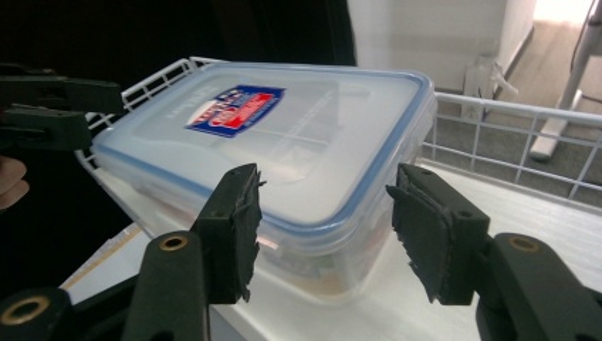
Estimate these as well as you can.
Please determine how far apart the point at (520, 215) and the point at (111, 105) are. (Unit: m) No need to be exact. Number only.
0.45
please estimate depth for the point at (111, 105)
(Unit: m) No need to be exact. Number only.
0.24
Estimate depth: the point at (48, 218). (Unit: m) No need to be exact. Number only.
1.10
The point at (568, 67) is how far from the point at (48, 218)? (Unit: m) No need to be exact. Number only.
2.46
The point at (78, 14) closer than the point at (497, 33)? Reply YES or NO.
YES
